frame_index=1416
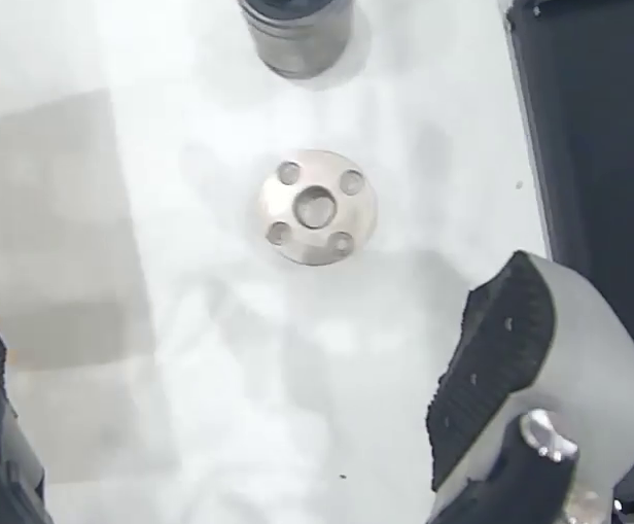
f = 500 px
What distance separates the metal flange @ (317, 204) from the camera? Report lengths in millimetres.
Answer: 256
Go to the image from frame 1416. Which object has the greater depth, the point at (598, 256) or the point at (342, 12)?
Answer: point at (598, 256)
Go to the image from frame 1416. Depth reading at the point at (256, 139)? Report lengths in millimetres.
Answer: 260
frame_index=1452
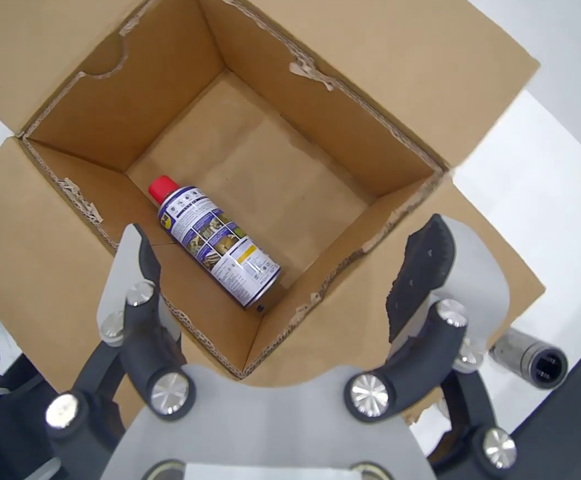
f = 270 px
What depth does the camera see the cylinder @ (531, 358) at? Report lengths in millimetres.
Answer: 289
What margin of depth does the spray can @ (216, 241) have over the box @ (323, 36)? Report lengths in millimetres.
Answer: 103
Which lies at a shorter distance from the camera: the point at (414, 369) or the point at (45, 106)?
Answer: point at (414, 369)
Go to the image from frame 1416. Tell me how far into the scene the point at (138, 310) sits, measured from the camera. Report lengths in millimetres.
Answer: 271
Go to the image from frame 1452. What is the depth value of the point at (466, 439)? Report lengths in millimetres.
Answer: 66
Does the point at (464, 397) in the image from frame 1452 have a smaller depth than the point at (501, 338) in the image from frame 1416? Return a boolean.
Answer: true
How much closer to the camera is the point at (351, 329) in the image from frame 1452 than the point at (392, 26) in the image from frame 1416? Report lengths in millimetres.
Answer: 43
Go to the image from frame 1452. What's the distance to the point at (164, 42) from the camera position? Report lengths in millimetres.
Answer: 254
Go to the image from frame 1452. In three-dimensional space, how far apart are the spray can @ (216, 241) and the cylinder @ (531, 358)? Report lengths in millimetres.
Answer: 377
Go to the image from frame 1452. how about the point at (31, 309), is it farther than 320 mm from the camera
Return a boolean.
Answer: false
